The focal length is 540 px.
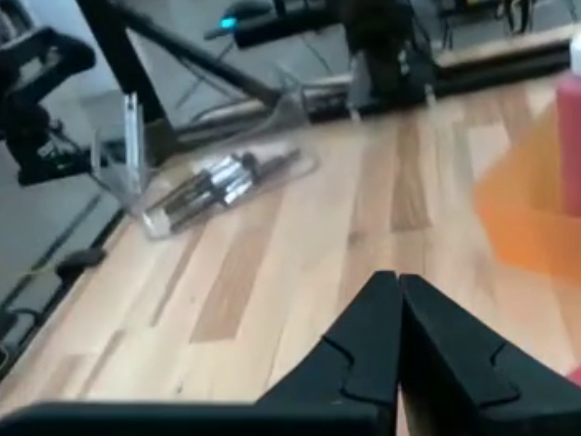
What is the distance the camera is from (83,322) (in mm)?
562

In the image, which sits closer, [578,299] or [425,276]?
[578,299]

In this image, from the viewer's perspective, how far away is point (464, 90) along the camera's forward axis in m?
0.71

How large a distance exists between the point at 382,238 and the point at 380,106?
0.936ft

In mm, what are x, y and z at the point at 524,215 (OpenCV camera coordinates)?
(171, -2, 377)

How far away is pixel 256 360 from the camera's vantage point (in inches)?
17.23

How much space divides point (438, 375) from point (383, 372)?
0.01 meters

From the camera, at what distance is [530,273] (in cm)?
41.2

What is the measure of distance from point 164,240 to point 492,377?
61.3 centimetres

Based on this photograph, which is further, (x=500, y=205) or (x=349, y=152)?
(x=349, y=152)

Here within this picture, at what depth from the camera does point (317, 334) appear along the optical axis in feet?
1.44

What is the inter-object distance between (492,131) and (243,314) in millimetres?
357

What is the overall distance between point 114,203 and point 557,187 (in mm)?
578

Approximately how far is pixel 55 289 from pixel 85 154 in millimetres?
370

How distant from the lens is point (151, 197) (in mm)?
751

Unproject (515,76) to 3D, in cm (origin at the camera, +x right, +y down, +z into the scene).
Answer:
(30.4, -19.0, 69.4)

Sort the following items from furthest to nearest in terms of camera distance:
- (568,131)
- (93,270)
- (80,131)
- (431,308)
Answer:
(80,131) → (93,270) → (568,131) → (431,308)

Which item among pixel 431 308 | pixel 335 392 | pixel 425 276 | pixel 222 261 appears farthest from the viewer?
pixel 222 261

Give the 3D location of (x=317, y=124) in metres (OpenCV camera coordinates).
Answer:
(0.042, -0.137, 0.789)

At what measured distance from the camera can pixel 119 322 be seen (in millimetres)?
541

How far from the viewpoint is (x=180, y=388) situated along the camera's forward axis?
441mm

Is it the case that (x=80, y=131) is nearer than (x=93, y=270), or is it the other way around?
(x=93, y=270)

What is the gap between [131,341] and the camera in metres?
0.51
